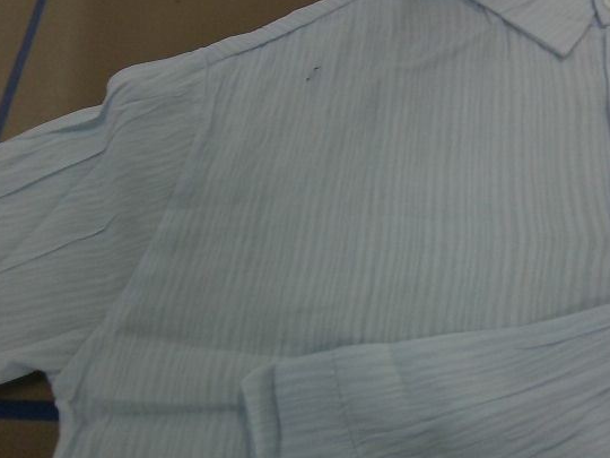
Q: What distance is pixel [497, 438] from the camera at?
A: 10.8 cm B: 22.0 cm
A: B
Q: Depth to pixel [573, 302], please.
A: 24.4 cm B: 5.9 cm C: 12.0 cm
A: A
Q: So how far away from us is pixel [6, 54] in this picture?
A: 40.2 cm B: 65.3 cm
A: A
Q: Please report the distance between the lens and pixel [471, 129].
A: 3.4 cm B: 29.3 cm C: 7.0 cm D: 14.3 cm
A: B
